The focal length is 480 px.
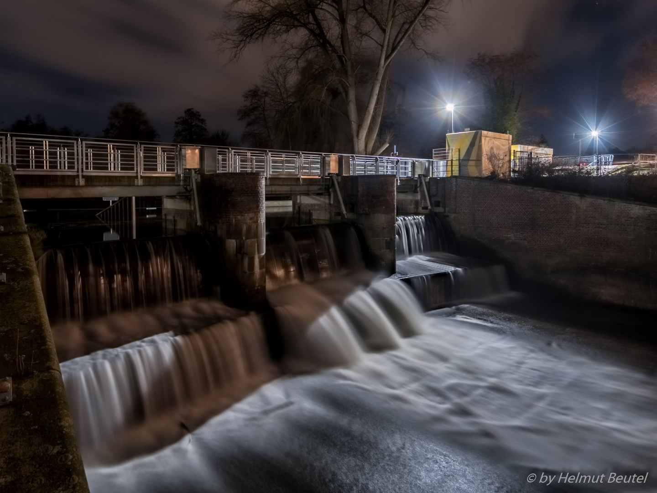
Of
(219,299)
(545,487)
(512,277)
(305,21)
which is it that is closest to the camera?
(545,487)

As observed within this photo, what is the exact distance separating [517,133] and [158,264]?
84.4 feet

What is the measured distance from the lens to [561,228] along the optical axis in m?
17.2

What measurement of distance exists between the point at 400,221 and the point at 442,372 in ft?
30.5

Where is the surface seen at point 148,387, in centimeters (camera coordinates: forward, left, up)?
(816, 306, -238)

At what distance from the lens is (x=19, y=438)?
270cm

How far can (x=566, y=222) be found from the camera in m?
17.0

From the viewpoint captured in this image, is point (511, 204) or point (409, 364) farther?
point (511, 204)

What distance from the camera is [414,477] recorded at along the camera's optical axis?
6633 millimetres

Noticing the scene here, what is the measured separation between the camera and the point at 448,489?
6410 mm

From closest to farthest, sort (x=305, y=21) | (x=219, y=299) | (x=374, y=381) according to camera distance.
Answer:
(x=374, y=381) → (x=219, y=299) → (x=305, y=21)

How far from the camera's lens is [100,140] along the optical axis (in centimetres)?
1162

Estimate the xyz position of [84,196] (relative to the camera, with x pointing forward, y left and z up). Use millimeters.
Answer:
(11234, 5698, 1165)

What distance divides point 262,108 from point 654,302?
26.5 meters

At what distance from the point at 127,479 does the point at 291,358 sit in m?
4.68

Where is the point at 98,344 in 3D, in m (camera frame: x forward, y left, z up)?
(8.73, 4.16, -1.77)

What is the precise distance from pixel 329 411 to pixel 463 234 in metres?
13.3

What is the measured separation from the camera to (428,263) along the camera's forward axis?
17797 mm

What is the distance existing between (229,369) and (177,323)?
152 centimetres

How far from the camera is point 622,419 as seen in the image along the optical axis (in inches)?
343

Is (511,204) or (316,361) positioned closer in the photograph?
(316,361)

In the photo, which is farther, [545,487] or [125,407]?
[125,407]

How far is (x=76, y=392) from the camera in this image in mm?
7406
